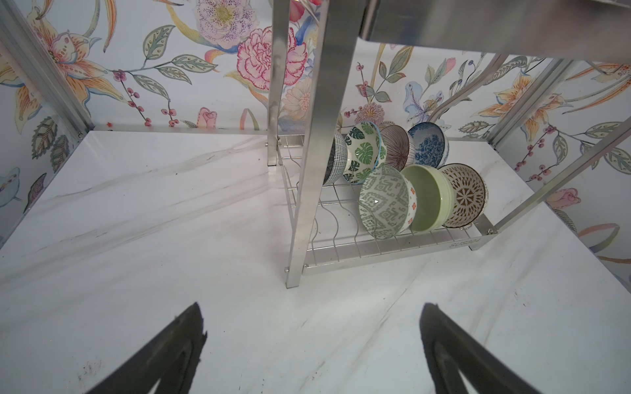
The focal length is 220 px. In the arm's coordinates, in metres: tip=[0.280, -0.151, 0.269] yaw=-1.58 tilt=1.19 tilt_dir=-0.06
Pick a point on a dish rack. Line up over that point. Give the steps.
Dish rack: at (331, 241)
Spot straight below the gripper: (280, 375)
Error right in the picture: about 0.079 m
Error up in the picture: about 0.189 m
Picture right, in the arm's axes = (cos(yaw), sin(yaw)) = (cos(-1.58), sin(-1.58)) = (-0.009, -1.000)
Picture up, in the arm's axes = (-sin(yaw), cos(yaw)) = (1.000, -0.009)
Move = error right * picture right + error up * picture up = 0.079 * (-0.009, -1.000) + 0.189 * (1.000, -0.009) = (0.188, -0.081) m
Goal = tip + move = (0.280, -0.151) + (0.188, -0.081) = (0.468, -0.232) m
Length of the move = sqrt(0.188^2 + (-0.081)^2) = 0.205 m
Lined up to begin with (within 0.02 m)? 0.205 >= 0.02, so no
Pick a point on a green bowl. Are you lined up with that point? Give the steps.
Green bowl: at (430, 182)
Spot straight below the gripper: (280, 375)
Error right in the picture: about 0.218 m
Error up in the picture: about 0.226 m
Picture right, in the arm's axes = (cos(yaw), sin(yaw)) = (cos(-1.58), sin(-1.58)) = (-0.009, -1.000)
Picture up, in the arm's axes = (-sin(yaw), cos(yaw)) = (1.000, -0.009)
Move = error right * picture right + error up * picture up = 0.218 * (-0.009, -1.000) + 0.226 * (1.000, -0.009) = (0.224, -0.220) m
Goal = tip + move = (0.280, -0.151) + (0.224, -0.220) = (0.504, -0.371) m
Length of the move = sqrt(0.224^2 + (-0.220)^2) = 0.314 m
Lined up (within 0.02 m)? 0.314 >= 0.02, so no
